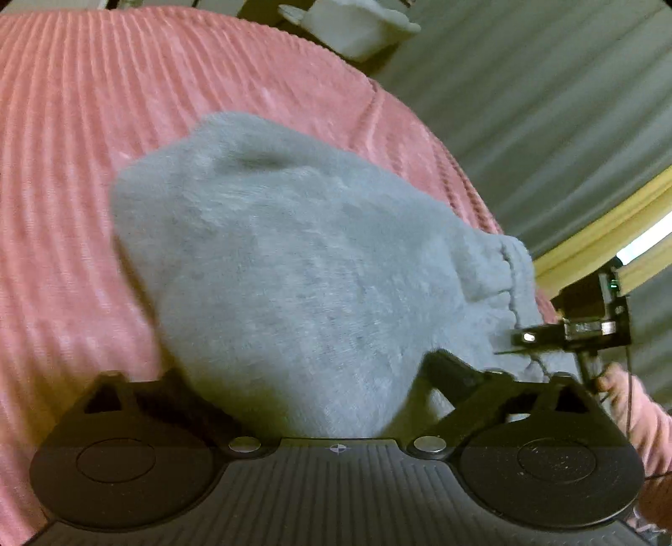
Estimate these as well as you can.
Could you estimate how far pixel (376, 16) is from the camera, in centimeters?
85.7cm

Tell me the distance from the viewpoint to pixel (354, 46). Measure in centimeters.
99.1cm

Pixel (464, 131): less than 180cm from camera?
Yes

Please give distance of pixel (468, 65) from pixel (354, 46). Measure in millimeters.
503mm

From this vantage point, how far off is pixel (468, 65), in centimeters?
103.0cm

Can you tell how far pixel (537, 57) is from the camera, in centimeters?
81.9cm

